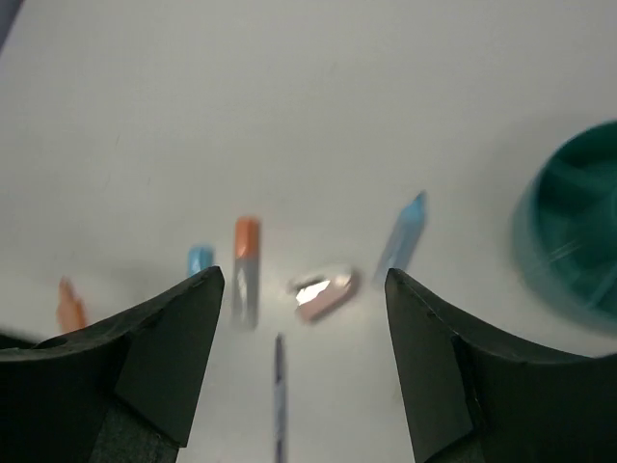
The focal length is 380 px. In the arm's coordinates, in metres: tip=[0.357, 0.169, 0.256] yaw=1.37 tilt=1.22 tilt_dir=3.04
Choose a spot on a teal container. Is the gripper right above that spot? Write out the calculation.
Teal container: pixel (574, 232)
Where the gripper would land: (377, 325)
Gap right in the picture ~ 0.159 m
Gap up in the picture ~ 0.060 m
Picture right, in the arm's axes = (cos(yaw), sin(yaw)) = (cos(1.37), sin(1.37)) = (0.199, 0.980)
Picture up, in the arm's axes = (-sin(yaw), cos(yaw)) = (-0.980, 0.199)
Move = gap right * picture right + gap up * picture up = 0.159 * (0.199, 0.980) + 0.060 * (-0.980, 0.199) = (-0.027, 0.168) m
Goal = tip + move = (0.357, 0.169) + (-0.027, 0.168) = (0.330, 0.337) m
Length of the move = sqrt((-0.027)**2 + 0.168**2) = 0.170 m
Lined up (within 0.02 m)? 0.170 >= 0.02, so no
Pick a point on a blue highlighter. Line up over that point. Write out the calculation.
Blue highlighter: pixel (402, 236)
Where the gripper would land: (377, 325)
Gap right in the picture ~ 0.029 m
Gap up in the picture ~ 0.081 m
Picture right, in the arm's axes = (cos(yaw), sin(yaw)) = (cos(1.37), sin(1.37)) = (0.199, 0.980)
Picture up, in the arm's axes = (-sin(yaw), cos(yaw)) = (-0.980, 0.199)
Move = gap right * picture right + gap up * picture up = 0.029 * (0.199, 0.980) + 0.081 * (-0.980, 0.199) = (-0.074, 0.045) m
Goal = tip + move = (0.357, 0.169) + (-0.074, 0.045) = (0.283, 0.214) m
Length of the move = sqrt((-0.074)**2 + 0.045**2) = 0.087 m
Lined up to begin with (within 0.02 m)? 0.087 >= 0.02, so no
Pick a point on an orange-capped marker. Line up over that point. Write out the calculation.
Orange-capped marker: pixel (246, 271)
Where the gripper would land: (377, 325)
Gap right in the picture ~ -0.131 m
Gap up in the picture ~ 0.056 m
Picture right, in the arm's axes = (cos(yaw), sin(yaw)) = (cos(1.37), sin(1.37)) = (0.199, 0.980)
Picture up, in the arm's axes = (-sin(yaw), cos(yaw)) = (-0.980, 0.199)
Move = gap right * picture right + gap up * picture up = -0.131 * (0.199, 0.980) + 0.056 * (-0.980, 0.199) = (-0.081, -0.117) m
Goal = tip + move = (0.357, 0.169) + (-0.081, -0.117) = (0.276, 0.052) m
Length of the move = sqrt((-0.081)**2 + (-0.117)**2) = 0.142 m
Lined up to begin with (within 0.02 m)? 0.142 >= 0.02, so no
